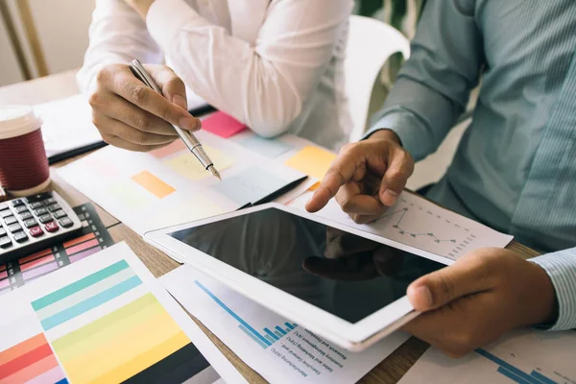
The camera is separated from the white tablet at x=306, y=270 by 0.42 m.
The camera sees pixel x=541, y=34 at a depth of 0.57 m.
The depth of the silver pen is 0.53 m.
From the viewpoint of this photo, the yellow sticky note at x=195, y=166 is 0.62 m away.
The camera sees pixel x=60, y=133 at a depth of 0.67 m.
A string stretched from the white tablet at x=306, y=270 to pixel x=541, y=34 would measure 0.36 m.
Pixel x=326, y=279 appears at a camera distance of 0.41 m.
